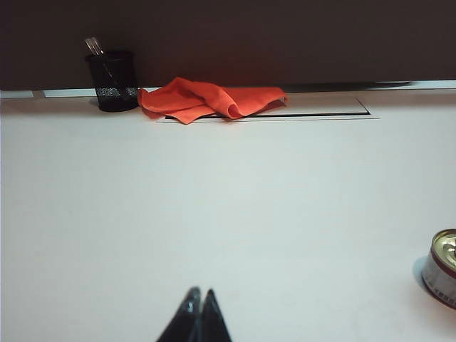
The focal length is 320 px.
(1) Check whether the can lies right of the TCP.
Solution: yep
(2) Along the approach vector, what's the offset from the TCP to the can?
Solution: about 119 mm
